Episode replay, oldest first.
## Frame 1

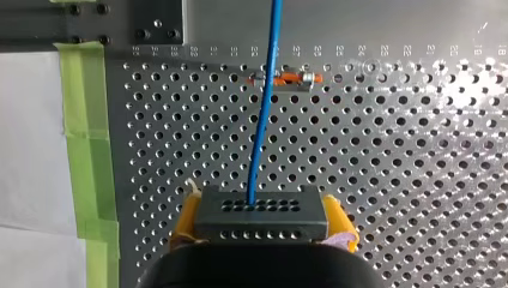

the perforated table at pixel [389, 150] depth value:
35 cm.
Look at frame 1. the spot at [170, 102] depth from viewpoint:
37 cm.
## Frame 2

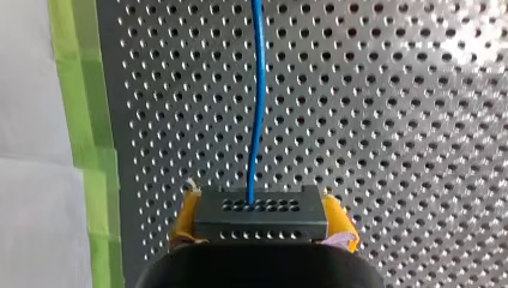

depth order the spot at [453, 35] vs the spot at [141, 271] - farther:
The spot at [141, 271].
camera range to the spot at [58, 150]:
39 cm.
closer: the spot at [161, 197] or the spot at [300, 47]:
The spot at [300, 47].
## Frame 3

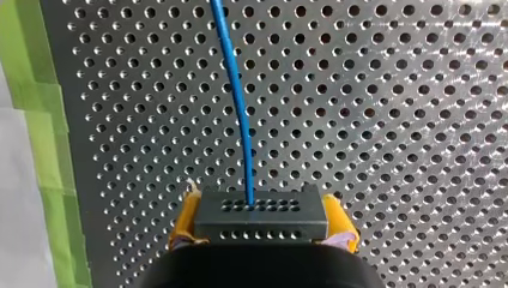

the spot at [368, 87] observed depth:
30 cm.
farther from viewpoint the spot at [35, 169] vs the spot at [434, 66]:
The spot at [35, 169].
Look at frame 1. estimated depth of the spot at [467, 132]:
34 cm.
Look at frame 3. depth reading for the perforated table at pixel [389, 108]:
30 cm.
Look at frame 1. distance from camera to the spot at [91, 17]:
36 cm.
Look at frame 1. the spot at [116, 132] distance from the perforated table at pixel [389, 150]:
28 cm.
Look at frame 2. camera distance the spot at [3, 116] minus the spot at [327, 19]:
8 cm.
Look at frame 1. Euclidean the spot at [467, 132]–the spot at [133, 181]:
34 cm.
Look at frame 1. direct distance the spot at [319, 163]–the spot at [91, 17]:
27 cm.
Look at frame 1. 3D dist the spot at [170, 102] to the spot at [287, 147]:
13 cm.
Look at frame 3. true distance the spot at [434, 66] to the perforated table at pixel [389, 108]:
5 cm.
